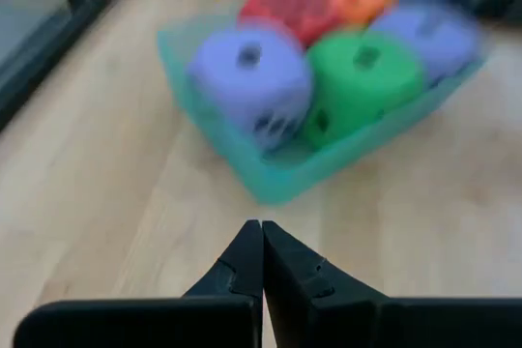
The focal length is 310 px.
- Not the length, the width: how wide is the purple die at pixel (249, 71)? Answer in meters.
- Best guess: 0.095 m.
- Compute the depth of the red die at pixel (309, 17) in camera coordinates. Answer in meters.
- Approximately 0.269 m.
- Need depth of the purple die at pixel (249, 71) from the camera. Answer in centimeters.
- 22.0 cm, roughly.
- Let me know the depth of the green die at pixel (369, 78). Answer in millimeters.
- Close to 227 mm.
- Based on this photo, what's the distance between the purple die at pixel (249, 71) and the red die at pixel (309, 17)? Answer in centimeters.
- ~9.6 cm
